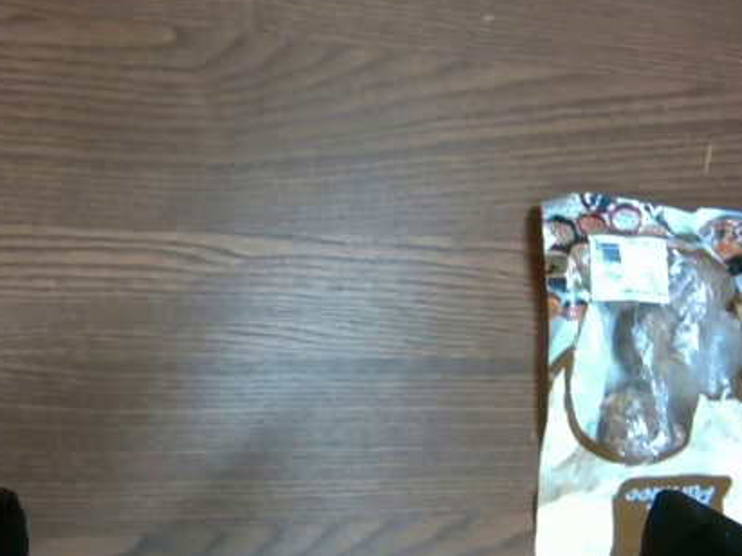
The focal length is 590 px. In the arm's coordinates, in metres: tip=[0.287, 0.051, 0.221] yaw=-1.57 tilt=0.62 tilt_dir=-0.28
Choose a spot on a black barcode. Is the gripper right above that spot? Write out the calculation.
Black barcode: at (612, 257)
Going straight down, the gripper lands at: (238, 434)
Gap right in the image: about 0.223 m
Gap up in the image: about 0.108 m
Image right, in the arm's axes = (cos(yaw), sin(yaw)) = (cos(-1.57), sin(-1.57)) = (0.001, -1.000)
Image up, in the arm's axes = (-sin(yaw), cos(yaw)) = (1.000, 0.001)
Move = gap right * image right + gap up * image up = 0.223 * (0.001, -1.000) + 0.108 * (1.000, 0.001) = (0.108, -0.223) m
Target = tip + move = (0.287, 0.051) + (0.108, -0.223) = (0.395, -0.172) m
Length of the move = sqrt(0.108^2 + (-0.223)^2) = 0.248 m
Lined up (within 0.02 m)? 0.248 >= 0.02, so no
